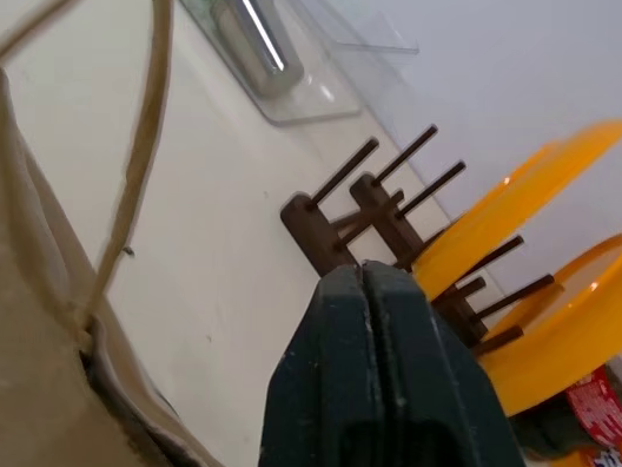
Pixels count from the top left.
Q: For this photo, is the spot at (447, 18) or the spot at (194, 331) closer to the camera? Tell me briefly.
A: Going with the spot at (194, 331).
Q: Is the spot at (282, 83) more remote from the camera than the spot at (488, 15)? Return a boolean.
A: False
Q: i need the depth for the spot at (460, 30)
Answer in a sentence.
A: Its depth is about 49.4 cm.
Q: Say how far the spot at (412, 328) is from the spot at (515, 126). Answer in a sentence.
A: My estimate is 47.7 cm.
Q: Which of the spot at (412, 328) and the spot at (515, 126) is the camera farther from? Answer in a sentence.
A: The spot at (515, 126) is deeper.
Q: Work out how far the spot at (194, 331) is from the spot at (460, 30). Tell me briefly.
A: 42.3 cm
